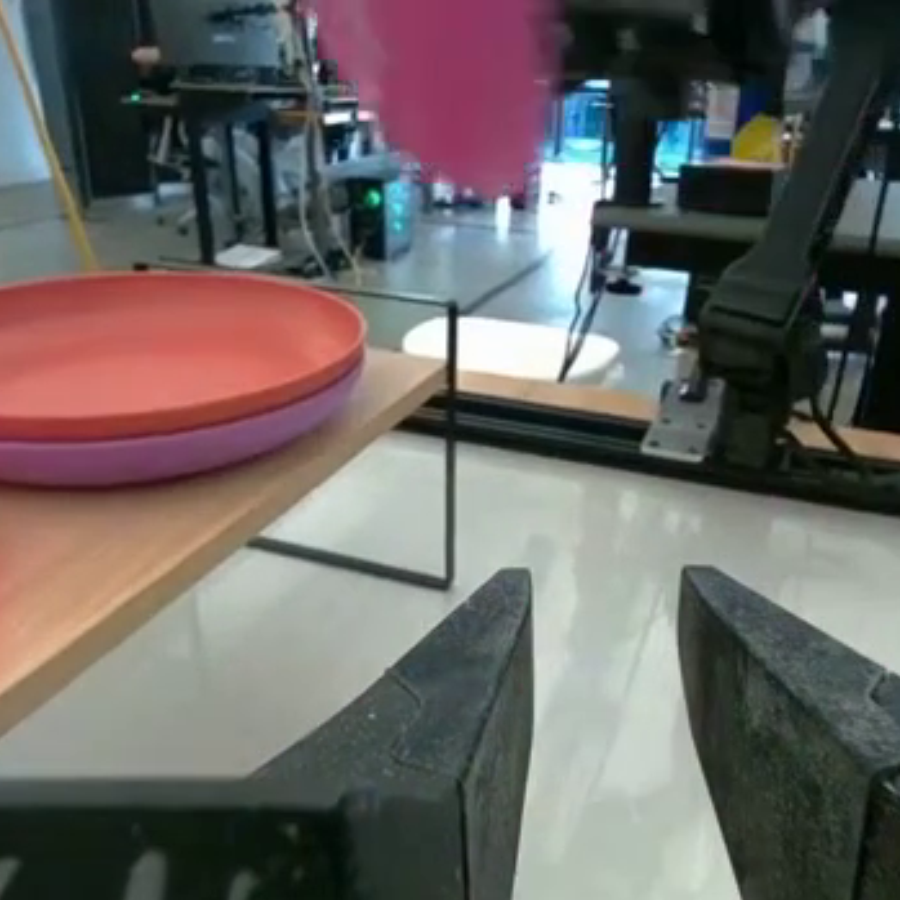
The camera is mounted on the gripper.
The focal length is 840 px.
From the viewpoint of this photo, the large round red plate seen at x=114, y=352 is 410 mm away.
The lateral move that lines the hand up with the large purple plate seen at x=150, y=455 is 143 mm to the left.
Relative to the jaws, the side-to-side position of the large round red plate seen at x=114, y=352 is 216 mm to the left.
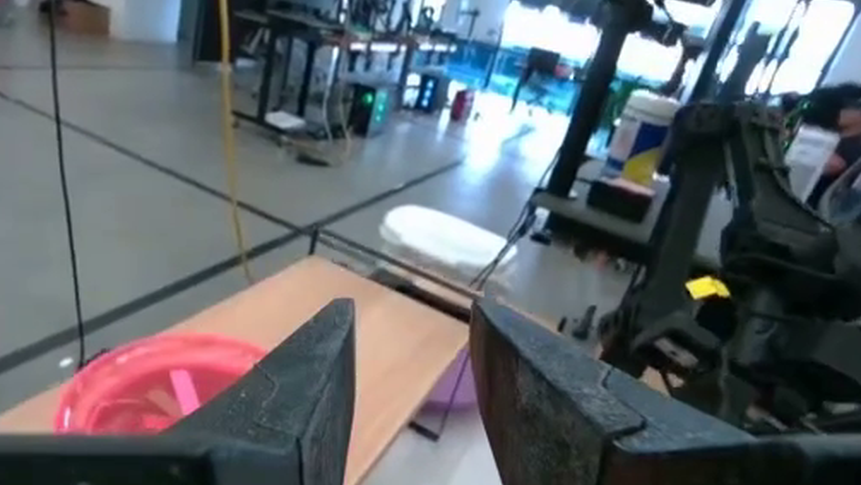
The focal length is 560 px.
From the viewpoint of this photo, the pink plate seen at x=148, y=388 is 366 mm away.
The lateral move that lines the hand up with the pink plate is 155 mm to the left.
